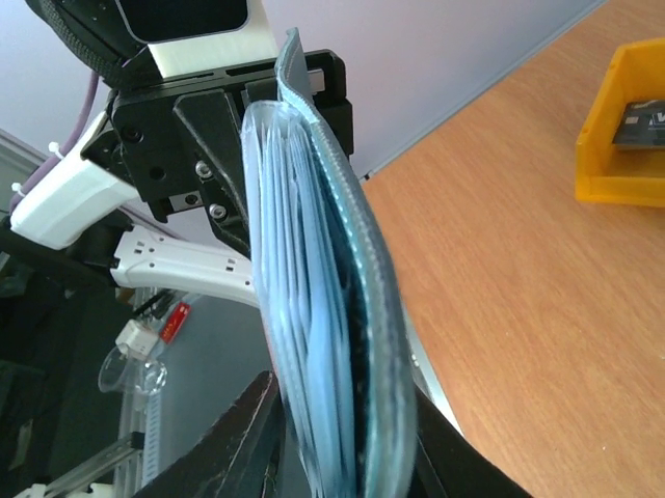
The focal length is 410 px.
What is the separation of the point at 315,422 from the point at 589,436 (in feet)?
1.360

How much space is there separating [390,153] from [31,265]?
23.23 inches

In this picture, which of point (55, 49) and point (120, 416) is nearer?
point (55, 49)

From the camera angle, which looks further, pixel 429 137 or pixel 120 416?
pixel 120 416

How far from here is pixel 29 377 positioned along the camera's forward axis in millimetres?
3321

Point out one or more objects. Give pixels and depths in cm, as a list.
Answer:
- holder (343, 270): 7.4 cm

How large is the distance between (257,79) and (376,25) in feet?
1.823

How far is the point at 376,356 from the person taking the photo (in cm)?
6.5

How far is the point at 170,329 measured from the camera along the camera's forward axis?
2.781 feet

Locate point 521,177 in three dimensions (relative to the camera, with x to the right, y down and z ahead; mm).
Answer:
(256, -91, 544)

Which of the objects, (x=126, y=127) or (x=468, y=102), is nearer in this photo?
(x=126, y=127)

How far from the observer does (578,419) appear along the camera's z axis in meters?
0.382

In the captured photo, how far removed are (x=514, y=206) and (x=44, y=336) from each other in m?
4.184

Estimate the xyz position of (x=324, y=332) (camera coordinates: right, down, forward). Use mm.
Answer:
(-1, 15, 69)

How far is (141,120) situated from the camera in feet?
0.506

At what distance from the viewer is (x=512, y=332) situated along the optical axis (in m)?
0.456

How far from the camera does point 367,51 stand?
0.649m

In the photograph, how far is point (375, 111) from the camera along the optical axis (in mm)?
727
